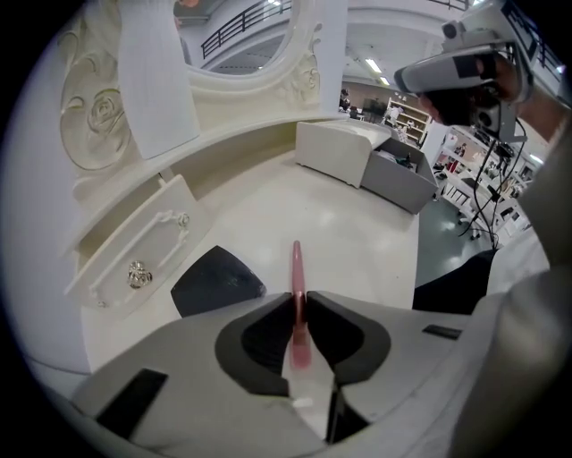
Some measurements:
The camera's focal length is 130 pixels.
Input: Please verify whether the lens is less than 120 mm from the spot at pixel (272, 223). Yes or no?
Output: no
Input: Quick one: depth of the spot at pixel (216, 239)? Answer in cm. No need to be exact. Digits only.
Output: 15
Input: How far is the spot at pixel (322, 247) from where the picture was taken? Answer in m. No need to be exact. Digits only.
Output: 0.14
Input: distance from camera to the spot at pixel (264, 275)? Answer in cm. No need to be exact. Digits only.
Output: 12
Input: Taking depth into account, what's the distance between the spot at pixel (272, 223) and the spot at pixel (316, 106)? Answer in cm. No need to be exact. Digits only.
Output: 51
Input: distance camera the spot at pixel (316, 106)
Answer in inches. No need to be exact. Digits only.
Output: 16
